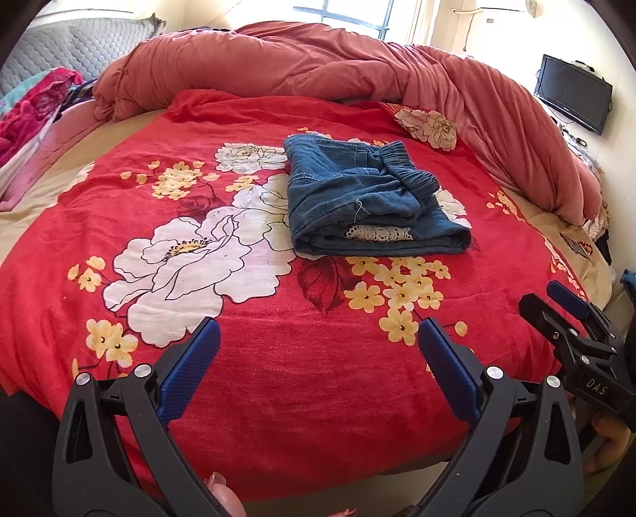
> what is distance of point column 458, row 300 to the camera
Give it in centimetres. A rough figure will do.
18
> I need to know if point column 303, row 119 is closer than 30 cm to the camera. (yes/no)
no
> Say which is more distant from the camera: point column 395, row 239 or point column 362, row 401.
point column 395, row 239
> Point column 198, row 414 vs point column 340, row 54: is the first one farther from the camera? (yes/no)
no
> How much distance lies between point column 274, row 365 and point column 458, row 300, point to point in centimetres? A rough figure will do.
15
